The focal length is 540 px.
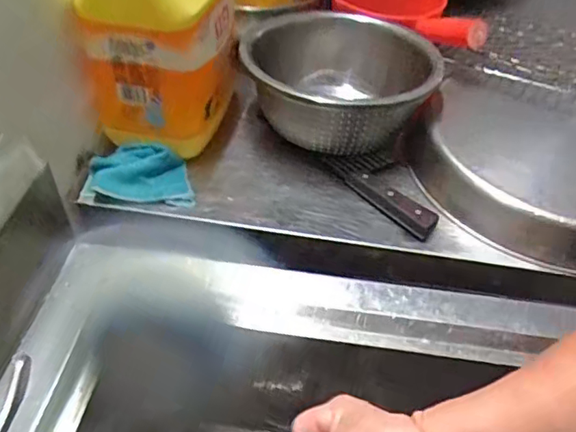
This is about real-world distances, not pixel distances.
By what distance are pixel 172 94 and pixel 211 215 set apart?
139 millimetres

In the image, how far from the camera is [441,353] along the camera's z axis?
1.706 feet

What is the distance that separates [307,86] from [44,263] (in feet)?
1.413

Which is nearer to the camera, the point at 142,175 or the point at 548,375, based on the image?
the point at 548,375

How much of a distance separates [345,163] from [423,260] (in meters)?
0.156

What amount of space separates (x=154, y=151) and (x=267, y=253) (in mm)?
181

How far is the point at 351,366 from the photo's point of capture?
53.7 cm

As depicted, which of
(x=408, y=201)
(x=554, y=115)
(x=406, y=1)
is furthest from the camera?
(x=406, y=1)

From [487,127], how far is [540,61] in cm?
14.9

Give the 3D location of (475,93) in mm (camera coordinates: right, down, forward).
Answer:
(241, -156, 696)

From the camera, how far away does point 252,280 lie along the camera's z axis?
1.832ft

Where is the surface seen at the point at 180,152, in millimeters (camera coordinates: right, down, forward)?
(-128, -75, 646)

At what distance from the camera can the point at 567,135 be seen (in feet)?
2.224

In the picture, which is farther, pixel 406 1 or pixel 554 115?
pixel 406 1

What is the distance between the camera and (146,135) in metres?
0.636

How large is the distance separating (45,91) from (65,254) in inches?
9.68

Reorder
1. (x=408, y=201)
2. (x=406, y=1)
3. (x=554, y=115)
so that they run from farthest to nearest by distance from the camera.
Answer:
(x=406, y=1), (x=554, y=115), (x=408, y=201)

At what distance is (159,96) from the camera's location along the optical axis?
23.50 inches

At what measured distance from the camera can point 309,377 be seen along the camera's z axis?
0.545 m

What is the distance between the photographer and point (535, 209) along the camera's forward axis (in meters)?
0.571

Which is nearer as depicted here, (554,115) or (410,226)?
(410,226)

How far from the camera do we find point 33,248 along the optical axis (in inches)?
21.19

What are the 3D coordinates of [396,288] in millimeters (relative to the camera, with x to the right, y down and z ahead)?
(110, 74, 550)
